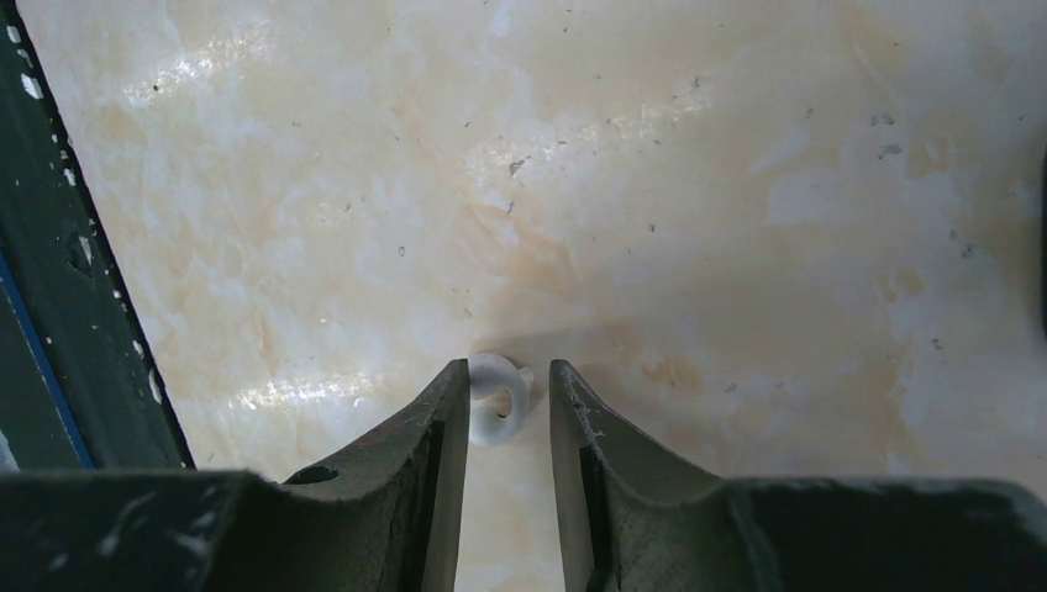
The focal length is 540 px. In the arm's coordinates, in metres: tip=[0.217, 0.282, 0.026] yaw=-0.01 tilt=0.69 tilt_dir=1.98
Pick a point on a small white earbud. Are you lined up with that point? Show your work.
Small white earbud: pixel (496, 413)
Going straight down, the gripper lands at: (525, 356)
Error right in the picture ≈ -0.007 m
Error up in the picture ≈ -0.017 m
Picture right, in the arm's axes = (cos(yaw), sin(yaw)) = (cos(-0.01), sin(-0.01)) = (1.000, -0.010)
Picture up, in the arm's axes = (-sin(yaw), cos(yaw)) = (0.010, 1.000)
Move = error right × picture right + error up × picture up = -0.007 × (1.000, -0.010) + (-0.017) × (0.010, 1.000) = (-0.007, -0.017) m
Goal = tip + move = (0.217, 0.282) + (-0.007, -0.017) = (0.210, 0.265) m
Length of the move = √((-0.007)² + (-0.017)²) = 0.018 m
Lined up (within 0.02 m)? 0.018 < 0.02, so yes
